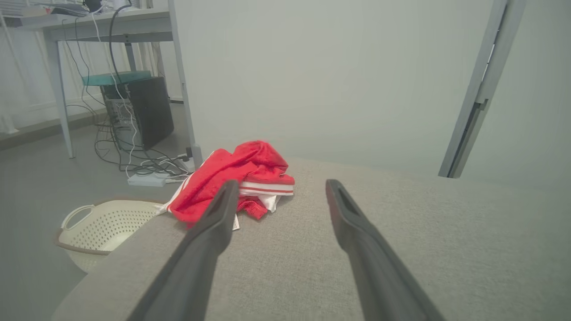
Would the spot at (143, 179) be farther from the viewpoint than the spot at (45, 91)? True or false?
false
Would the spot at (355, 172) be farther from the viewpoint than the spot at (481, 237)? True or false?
true
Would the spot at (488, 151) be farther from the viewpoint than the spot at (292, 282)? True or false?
true
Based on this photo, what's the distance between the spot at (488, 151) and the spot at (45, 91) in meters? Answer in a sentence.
From the spot at (488, 151) to the spot at (45, 91) it is 2.81 m.
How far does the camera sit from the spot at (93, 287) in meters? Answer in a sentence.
The depth of the spot at (93, 287) is 0.24 m.
